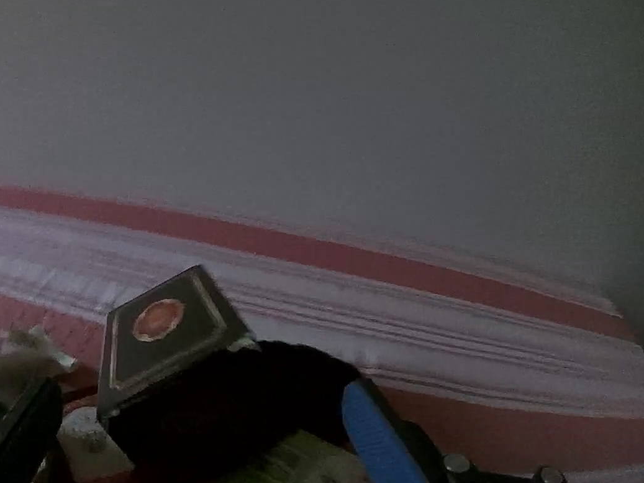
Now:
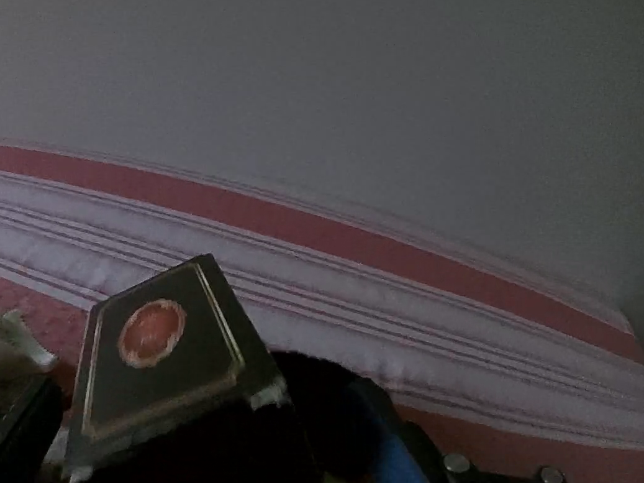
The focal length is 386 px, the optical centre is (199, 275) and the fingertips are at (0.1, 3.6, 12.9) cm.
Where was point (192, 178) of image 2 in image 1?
[185, 210]
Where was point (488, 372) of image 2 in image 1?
[463, 356]
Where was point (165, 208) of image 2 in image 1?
[162, 236]
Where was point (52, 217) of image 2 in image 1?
[63, 248]
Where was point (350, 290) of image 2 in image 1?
[331, 295]
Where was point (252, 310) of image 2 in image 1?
[242, 316]
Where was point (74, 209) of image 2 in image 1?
[82, 240]
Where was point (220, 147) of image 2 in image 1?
[208, 179]
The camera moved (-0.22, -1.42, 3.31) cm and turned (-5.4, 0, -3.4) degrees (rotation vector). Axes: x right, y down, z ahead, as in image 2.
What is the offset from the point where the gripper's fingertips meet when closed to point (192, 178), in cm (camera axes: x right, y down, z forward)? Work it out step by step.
Same point in image 1: (185, 210)
Lens distortion: small
With the camera's turn undone = (185, 210) rotated by (5.4, 0, 3.4) degrees = (190, 171)
Parallax in y = 171 - 178 = -7 px, too small to triangulate
Estimated depth ~ 32.3 cm
Right of the camera ~ -0.6 cm
Down from the camera ~ -8.3 cm
From the fingertips = (right, down, depth) - fingertips = (-0.6, -8.3, 32.3) - (0.1, 3.6, 12.9) = (-0.7, -11.9, 19.4) cm
Is that point where the fingertips would close? no
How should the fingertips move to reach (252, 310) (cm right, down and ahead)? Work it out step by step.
Same point in image 1: (242, 316)
Lens distortion: small
With the camera's turn undone = (242, 316) rotated by (5.4, 0, 3.4) degrees = (240, 282)
Parallax in y = 282 - 310 = -28 px
Pixels from centre = 282 - 275 = 7 px
Depth = (focal length * move down - pixels from centre * move ahead) / parallax = (386 * (-1.42) - 7 * 3.31) / (-28) = (-548.12 - 23.17) / (-28) = -571.29 / (-28) = 20.4 cm
Right of the camera = (x - centre x) * depth / focal length = (252 - 199) * 20.4 / 386 = 2.8 cm
Down from the camera = (y - centre y) * depth / focal length = (310 - 275) * 20.4 / 386 = 1.8 cm
From the fingertips = (right, down, depth) - fingertips = (2.8, 1.8, 20.4) - (0.1, 3.6, 12.9) = (2.7, -1.8, 7.5) cm
Is that point where the fingertips would close? no
